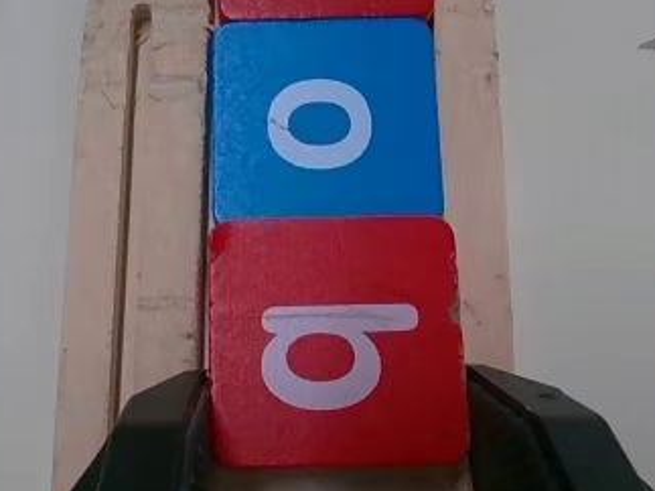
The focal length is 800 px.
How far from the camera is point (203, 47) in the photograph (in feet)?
0.407

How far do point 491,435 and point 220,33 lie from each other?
67 mm

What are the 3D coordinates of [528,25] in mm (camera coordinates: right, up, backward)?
(32, 35, -135)

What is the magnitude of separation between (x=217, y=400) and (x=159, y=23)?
65mm

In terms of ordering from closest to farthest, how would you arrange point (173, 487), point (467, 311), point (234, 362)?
point (173, 487)
point (234, 362)
point (467, 311)

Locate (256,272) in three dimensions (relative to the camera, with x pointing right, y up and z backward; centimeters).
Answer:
(-0.9, -0.3, -9.6)

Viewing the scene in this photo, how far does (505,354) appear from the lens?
0.117 meters

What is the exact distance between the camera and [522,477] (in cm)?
7.8

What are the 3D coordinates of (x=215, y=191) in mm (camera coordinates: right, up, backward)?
(-14, 7, -101)

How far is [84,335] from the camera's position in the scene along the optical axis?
0.113 metres

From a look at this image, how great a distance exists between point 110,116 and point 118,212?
16 mm

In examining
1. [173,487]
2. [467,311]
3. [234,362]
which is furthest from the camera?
[467,311]

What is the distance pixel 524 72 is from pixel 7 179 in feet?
0.272

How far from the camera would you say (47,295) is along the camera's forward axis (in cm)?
11.6

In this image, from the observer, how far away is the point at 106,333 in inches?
4.42

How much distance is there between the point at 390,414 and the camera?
3.58 inches

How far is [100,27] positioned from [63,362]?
0.053 m

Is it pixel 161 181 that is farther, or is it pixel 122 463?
pixel 161 181

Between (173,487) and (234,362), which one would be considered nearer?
(173,487)

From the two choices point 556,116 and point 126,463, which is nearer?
point 126,463

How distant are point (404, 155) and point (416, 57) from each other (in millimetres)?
17

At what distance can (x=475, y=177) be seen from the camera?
12.6 centimetres

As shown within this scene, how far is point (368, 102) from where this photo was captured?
0.372ft
